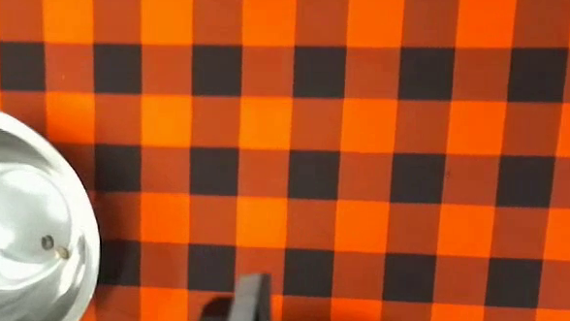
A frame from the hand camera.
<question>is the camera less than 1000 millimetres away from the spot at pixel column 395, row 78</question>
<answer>Yep</answer>
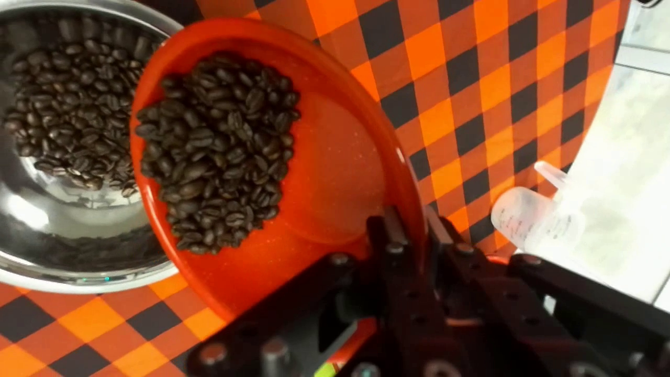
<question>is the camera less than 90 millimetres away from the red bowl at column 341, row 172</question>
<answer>Nope</answer>
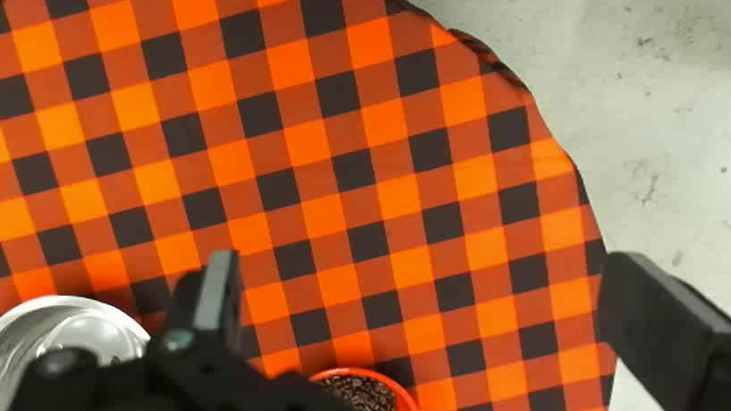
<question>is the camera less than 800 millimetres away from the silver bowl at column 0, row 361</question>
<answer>Yep</answer>
